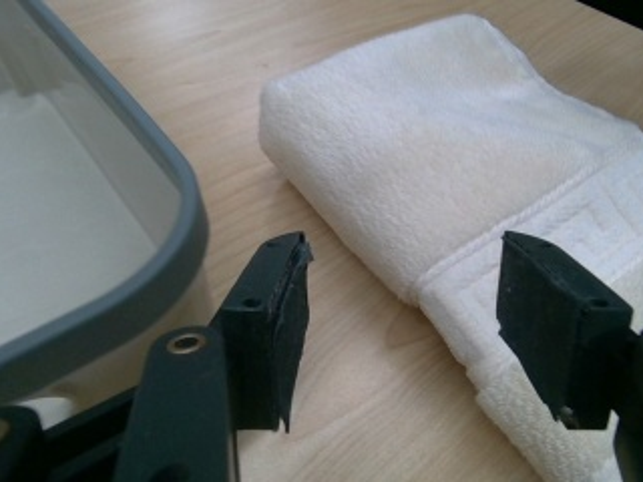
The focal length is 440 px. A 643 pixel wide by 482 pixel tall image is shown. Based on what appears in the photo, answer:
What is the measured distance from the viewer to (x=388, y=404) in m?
0.173

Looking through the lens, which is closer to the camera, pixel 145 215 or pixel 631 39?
pixel 145 215

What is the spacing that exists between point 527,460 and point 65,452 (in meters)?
0.157

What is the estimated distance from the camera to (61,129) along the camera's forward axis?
26.6 cm

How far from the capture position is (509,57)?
0.246 m

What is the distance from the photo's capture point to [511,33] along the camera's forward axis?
0.360m

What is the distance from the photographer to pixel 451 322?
0.520ft

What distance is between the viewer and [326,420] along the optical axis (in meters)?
0.169

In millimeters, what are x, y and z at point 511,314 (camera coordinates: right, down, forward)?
(41, 16, 92)

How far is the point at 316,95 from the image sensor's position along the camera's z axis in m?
0.203

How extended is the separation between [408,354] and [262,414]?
4.76 inches

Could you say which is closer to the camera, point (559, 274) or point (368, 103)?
point (559, 274)

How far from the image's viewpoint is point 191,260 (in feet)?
0.374

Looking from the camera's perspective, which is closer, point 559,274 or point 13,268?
point 559,274

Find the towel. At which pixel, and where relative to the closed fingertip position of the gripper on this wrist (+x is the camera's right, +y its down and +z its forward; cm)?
[495, 189], offset (5.2, -2.8, 6.4)

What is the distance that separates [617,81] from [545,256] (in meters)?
0.325

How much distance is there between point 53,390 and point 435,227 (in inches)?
5.21

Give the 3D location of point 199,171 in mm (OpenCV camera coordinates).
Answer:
(-68, -39, 252)
